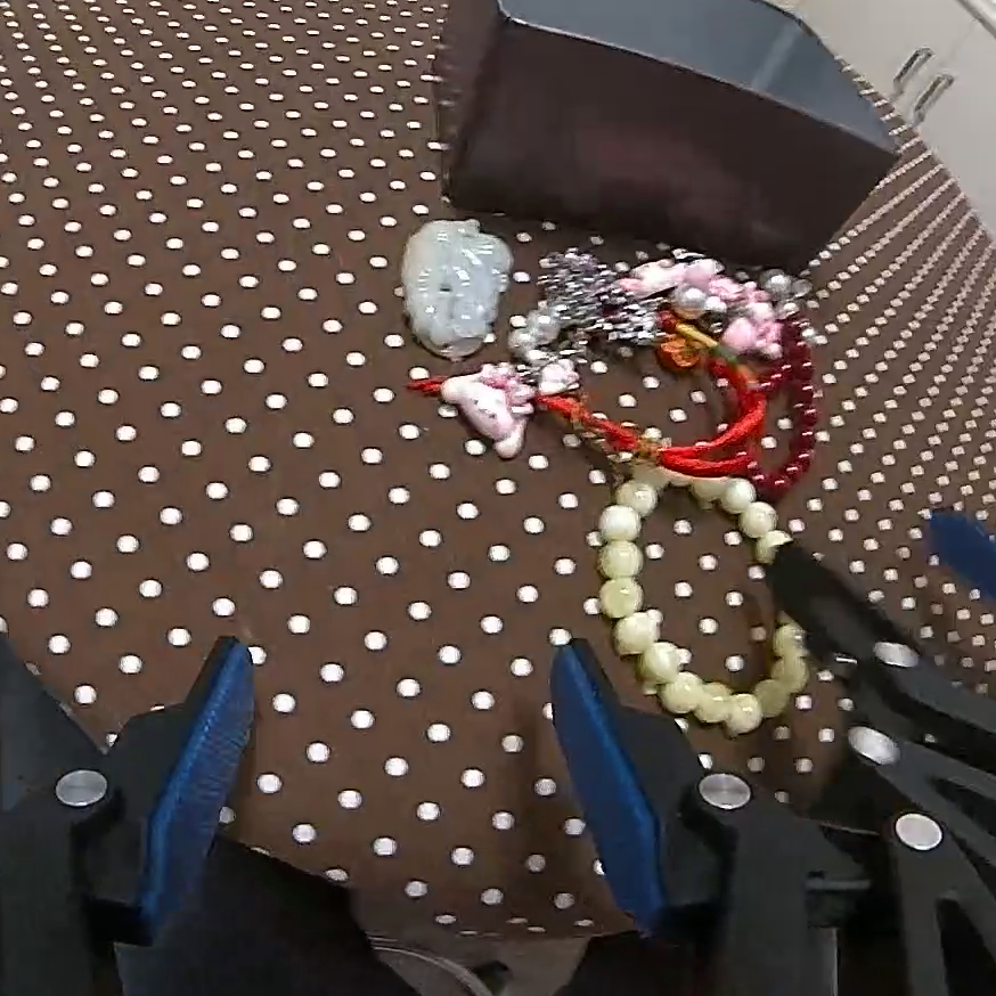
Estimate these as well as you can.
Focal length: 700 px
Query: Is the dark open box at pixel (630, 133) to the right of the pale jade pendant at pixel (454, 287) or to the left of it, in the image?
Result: right
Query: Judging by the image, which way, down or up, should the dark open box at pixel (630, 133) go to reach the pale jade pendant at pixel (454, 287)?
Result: down
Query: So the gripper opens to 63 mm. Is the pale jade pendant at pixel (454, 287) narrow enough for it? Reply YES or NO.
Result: YES
